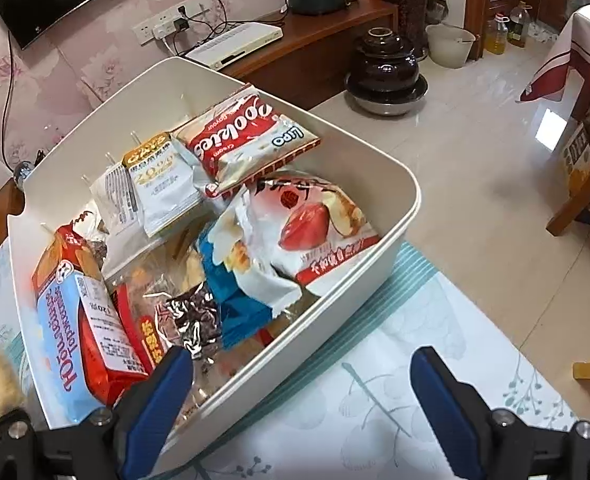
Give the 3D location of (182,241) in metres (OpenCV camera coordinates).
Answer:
(-0.083, 0.000, 0.230)

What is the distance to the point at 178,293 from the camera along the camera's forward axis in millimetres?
185

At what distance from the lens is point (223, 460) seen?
0.561 ft

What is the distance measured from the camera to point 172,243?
9.06 inches

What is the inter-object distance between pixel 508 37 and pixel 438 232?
181.8 centimetres

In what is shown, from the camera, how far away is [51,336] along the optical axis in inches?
6.23

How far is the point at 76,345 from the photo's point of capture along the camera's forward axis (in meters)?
0.145

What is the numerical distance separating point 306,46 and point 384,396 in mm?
1221

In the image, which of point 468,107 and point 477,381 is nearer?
point 477,381

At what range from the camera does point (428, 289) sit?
8.19 inches

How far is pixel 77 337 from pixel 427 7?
1.974 metres

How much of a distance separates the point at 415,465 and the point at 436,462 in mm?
14

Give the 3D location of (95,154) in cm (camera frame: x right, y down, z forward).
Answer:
(-21.1, -9.4, 28.9)

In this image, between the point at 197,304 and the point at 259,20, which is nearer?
the point at 197,304

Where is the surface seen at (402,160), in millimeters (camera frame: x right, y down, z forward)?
(391, -296, 1121)

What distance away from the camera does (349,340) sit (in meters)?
0.202

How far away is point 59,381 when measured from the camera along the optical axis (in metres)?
0.140

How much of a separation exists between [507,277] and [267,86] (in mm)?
1042

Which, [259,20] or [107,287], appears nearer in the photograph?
[107,287]

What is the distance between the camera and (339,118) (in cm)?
128.1

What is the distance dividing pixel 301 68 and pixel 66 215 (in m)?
1.089

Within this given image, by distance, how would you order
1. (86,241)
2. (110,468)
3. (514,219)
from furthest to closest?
(514,219) → (86,241) → (110,468)

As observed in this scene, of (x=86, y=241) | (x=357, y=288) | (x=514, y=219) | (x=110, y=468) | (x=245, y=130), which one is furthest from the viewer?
(x=514, y=219)
